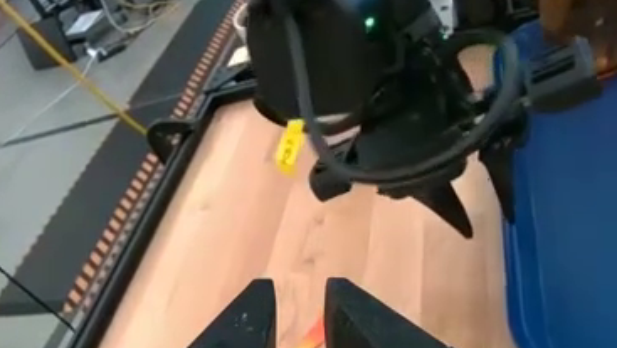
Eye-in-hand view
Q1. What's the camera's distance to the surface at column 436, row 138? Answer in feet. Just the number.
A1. 1.0

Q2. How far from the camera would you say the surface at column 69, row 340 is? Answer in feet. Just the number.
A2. 1.6

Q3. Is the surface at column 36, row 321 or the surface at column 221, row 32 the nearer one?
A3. surface at column 36, row 321

